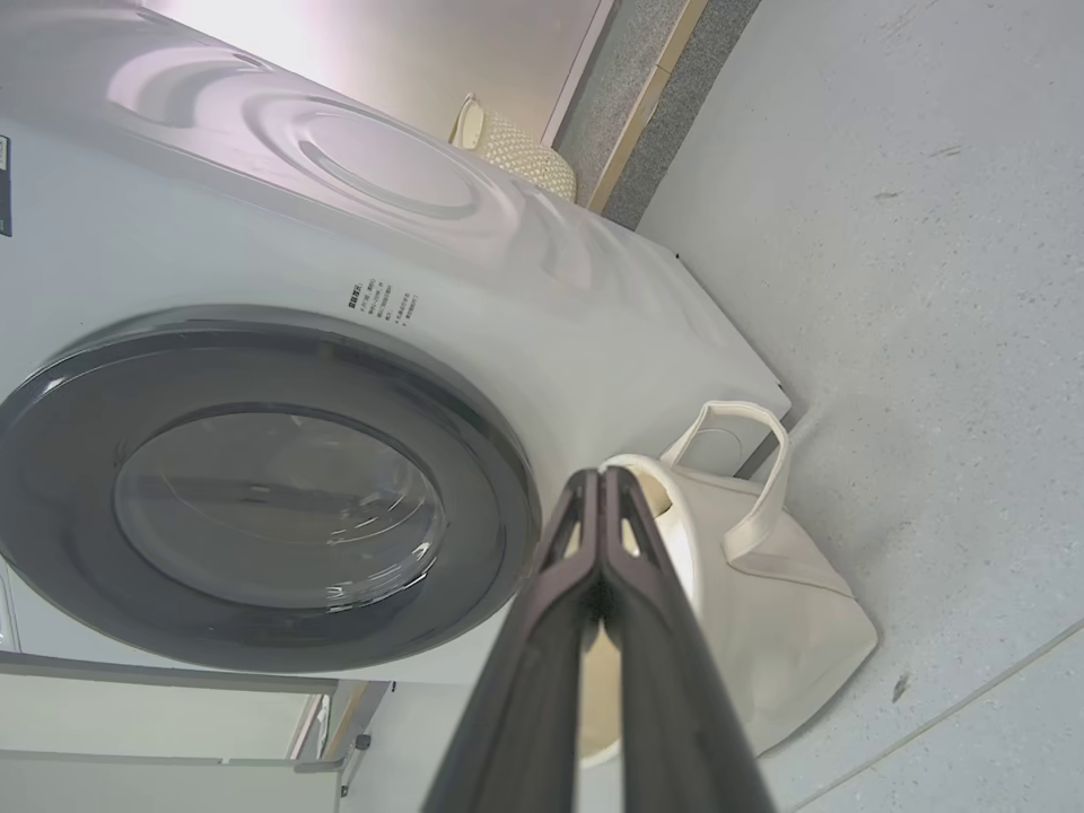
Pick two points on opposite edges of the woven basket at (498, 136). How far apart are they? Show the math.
True size ≈ 24.5 cm
Edge pixels: (457, 116), (575, 174)
Size in the image = sqrt((575 - 457)^2 + (174 - 116)^2) = 131 px
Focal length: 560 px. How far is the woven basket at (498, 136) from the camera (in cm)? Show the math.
Depth = focal length * true size / size in the image = 560 * 24.5 / 131 = 104.7 cm
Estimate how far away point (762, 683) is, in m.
0.444
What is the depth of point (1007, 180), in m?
0.508
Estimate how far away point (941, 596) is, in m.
0.459
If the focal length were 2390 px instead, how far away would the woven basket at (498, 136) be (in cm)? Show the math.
Depth = focal length * true size / size in the image = 2390 * 24.5 / 131 = 447.0 cm
